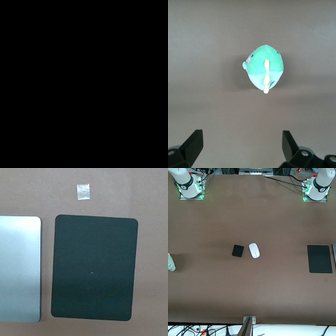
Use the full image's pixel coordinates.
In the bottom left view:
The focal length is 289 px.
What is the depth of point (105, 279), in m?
0.58
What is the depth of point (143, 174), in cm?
55.7
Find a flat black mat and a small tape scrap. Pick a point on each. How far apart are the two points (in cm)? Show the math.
Flat black mat: at (94, 267), depth ≈ 57.5 cm
Small tape scrap: at (83, 192), depth ≈ 56.3 cm
Gap across the image ≈ 14.9 cm
Depth gap = 57.5 − 56.3 = 1.2 cm
Total distance = √(gap across the image² + depth gap²) = √(14.9² + 1.2²) = 14.9 cm
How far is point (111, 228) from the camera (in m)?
0.57
